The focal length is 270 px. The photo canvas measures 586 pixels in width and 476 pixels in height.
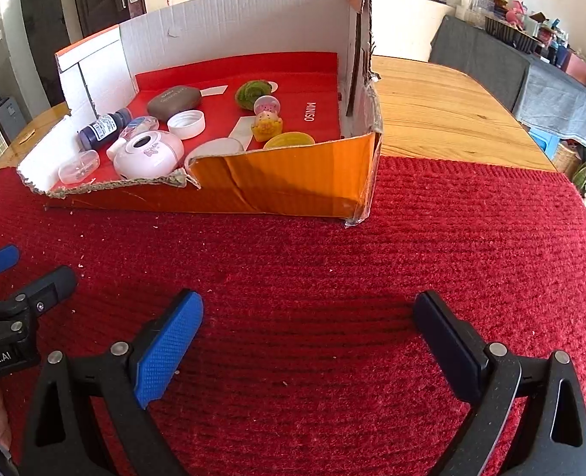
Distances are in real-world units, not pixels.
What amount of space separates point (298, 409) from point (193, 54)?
313 mm

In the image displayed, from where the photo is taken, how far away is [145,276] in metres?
0.123

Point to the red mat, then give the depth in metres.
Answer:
(395,253), 0.123 metres

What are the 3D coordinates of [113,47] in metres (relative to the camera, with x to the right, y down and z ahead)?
(-0.208, -0.210, 0.190)

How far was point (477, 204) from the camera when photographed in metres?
0.139

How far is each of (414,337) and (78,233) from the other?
0.211m

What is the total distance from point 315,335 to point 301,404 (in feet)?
0.096

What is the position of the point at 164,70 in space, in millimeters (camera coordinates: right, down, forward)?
(-152, -189, 236)

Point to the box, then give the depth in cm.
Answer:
(291, 183), 11.1 cm

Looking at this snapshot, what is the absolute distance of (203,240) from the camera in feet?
0.434

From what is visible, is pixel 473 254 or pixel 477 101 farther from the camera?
pixel 477 101

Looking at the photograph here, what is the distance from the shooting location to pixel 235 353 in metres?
0.100

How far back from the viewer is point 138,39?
199 millimetres

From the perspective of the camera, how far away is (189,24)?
191 mm

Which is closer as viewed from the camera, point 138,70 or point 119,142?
point 119,142

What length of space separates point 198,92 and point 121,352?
0.226m

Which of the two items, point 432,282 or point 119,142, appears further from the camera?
point 119,142

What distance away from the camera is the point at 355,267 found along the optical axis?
12.0 cm

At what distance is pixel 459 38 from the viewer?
0.616 metres
